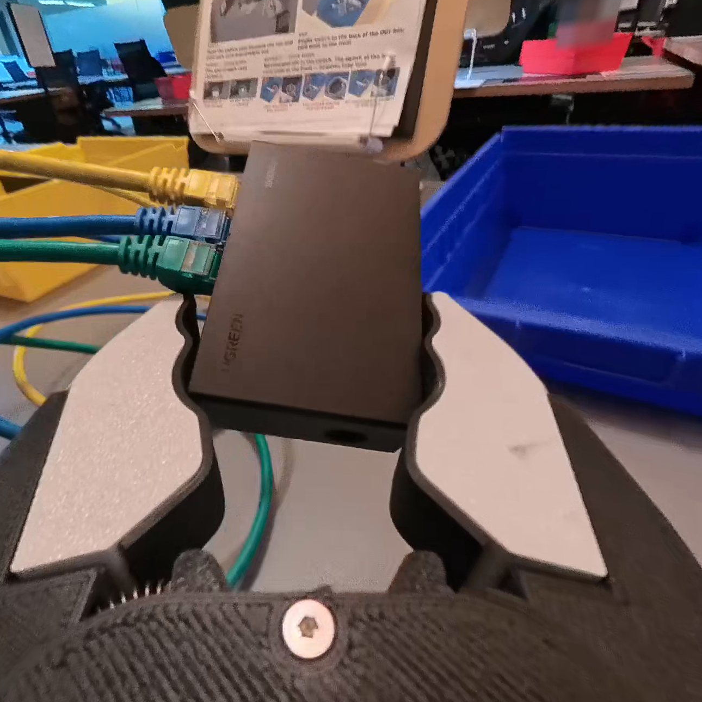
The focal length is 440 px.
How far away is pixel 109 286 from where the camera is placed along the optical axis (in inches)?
16.90

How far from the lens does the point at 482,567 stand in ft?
0.226

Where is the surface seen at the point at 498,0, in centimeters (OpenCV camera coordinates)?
(46.5, -113.2, 139.2)

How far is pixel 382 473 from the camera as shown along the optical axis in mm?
243

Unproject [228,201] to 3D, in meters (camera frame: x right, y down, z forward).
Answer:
(-0.036, -0.044, 0.121)

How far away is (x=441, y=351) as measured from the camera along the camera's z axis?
0.103 metres

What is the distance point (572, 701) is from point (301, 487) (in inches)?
7.74

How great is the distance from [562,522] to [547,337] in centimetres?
21.2

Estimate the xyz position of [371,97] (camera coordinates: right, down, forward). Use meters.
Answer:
(0.019, -0.271, 0.454)

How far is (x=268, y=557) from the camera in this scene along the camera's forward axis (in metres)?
0.206

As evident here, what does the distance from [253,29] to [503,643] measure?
62.5 cm

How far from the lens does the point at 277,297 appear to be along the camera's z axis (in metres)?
0.106

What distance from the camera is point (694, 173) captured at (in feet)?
1.381

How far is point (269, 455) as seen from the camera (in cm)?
24.3

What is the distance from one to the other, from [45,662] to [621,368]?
0.913 feet

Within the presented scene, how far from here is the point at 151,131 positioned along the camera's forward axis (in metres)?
2.115
